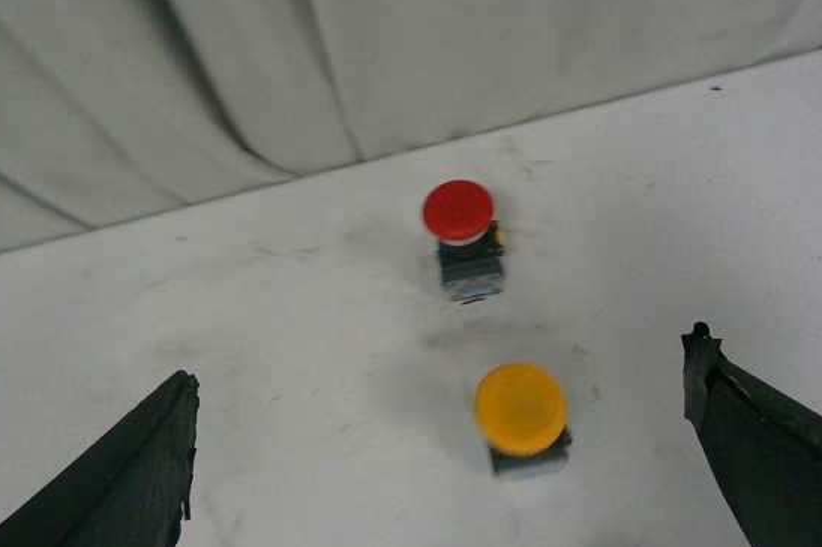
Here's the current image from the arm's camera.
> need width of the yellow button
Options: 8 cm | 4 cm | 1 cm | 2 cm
4 cm
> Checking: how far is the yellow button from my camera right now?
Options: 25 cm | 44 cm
25 cm
